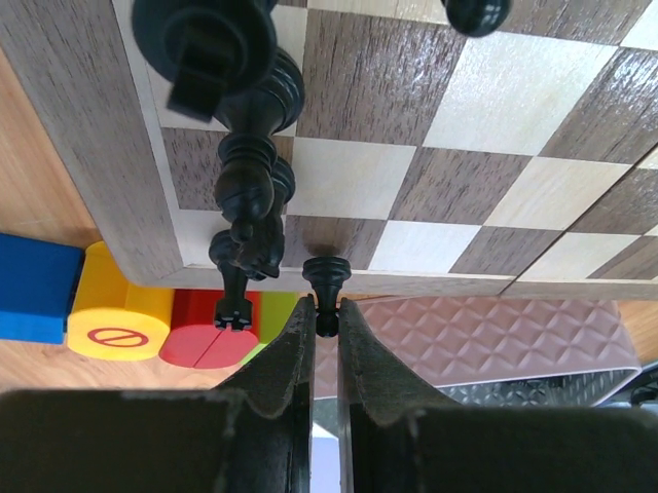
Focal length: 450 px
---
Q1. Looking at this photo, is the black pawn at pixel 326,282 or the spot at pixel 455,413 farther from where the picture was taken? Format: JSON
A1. {"estimate": "black pawn at pixel 326,282"}

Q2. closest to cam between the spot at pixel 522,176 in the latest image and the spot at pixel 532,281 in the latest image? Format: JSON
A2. {"estimate": "spot at pixel 522,176 in the latest image"}

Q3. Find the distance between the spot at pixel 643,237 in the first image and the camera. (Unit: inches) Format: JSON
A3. {"estimate_in": 6}

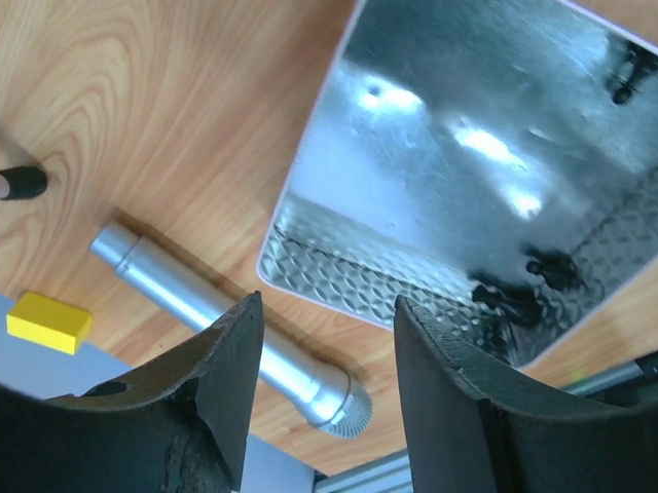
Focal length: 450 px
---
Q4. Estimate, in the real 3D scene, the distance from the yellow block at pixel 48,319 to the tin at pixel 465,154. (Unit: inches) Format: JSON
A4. {"estimate_in": 12}

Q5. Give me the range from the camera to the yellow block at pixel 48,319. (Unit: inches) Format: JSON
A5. {"estimate_in": 13}

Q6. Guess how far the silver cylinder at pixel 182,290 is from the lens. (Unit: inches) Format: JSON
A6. {"estimate_in": 11}

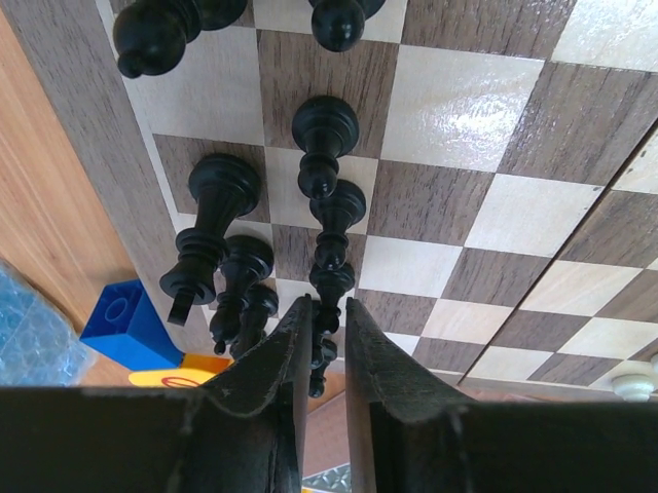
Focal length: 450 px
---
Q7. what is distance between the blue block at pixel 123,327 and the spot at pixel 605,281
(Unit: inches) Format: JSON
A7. {"estimate_in": 8}

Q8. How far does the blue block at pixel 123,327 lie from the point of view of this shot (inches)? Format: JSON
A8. {"estimate_in": 8}

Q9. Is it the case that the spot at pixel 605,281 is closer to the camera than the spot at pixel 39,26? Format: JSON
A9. {"estimate": false}

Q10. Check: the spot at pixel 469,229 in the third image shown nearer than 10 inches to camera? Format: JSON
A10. {"estimate": true}

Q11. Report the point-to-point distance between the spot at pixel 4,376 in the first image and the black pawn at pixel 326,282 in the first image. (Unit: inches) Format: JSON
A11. {"estimate_in": 13}

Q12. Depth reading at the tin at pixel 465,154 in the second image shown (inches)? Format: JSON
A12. {"estimate_in": 9}

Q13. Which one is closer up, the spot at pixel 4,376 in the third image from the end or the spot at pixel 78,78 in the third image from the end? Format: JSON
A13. {"estimate": "spot at pixel 78,78 in the third image from the end"}

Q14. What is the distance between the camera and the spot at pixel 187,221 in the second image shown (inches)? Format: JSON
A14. {"estimate_in": 11}

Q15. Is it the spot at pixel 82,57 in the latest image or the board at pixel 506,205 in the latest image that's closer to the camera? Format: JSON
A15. {"estimate": "spot at pixel 82,57 in the latest image"}

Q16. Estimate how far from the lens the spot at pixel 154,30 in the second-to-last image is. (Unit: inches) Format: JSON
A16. {"estimate_in": 8}

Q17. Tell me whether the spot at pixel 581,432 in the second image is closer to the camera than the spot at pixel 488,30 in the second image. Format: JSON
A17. {"estimate": true}

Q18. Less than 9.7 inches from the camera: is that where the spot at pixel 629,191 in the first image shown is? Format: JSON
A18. {"estimate": true}

